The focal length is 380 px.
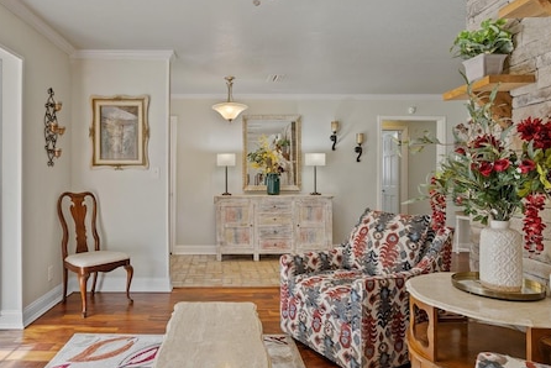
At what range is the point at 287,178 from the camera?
5878 millimetres

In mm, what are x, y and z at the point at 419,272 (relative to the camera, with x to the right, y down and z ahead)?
(868, 541, 2458)

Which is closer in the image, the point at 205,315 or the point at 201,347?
the point at 201,347

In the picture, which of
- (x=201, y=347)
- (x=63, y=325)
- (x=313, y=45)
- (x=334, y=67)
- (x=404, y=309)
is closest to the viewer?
(x=201, y=347)

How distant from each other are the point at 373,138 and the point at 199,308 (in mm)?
4670

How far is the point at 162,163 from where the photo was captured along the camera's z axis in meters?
3.79

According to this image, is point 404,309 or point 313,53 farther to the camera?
point 313,53

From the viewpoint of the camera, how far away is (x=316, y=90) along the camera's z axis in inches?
224

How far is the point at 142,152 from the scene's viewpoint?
3750 mm

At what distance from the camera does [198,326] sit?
184 cm

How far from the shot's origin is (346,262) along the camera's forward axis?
3104mm

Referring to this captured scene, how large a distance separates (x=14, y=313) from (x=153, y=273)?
1.30 metres

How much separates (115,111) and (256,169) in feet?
8.33

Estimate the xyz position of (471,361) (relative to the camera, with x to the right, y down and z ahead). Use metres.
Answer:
(0.84, 0.77, 1.77)

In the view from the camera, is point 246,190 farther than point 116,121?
Yes

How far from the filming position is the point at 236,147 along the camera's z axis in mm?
5841

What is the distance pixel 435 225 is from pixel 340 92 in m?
4.18

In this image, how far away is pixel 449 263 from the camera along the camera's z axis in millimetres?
2587

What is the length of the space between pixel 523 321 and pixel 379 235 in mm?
1438

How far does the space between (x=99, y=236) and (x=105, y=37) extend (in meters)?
1.94

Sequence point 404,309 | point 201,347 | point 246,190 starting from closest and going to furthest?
point 201,347 → point 404,309 → point 246,190

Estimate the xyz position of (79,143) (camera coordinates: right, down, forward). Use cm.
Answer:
(-203, -42, 371)

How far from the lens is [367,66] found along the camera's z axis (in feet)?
14.6
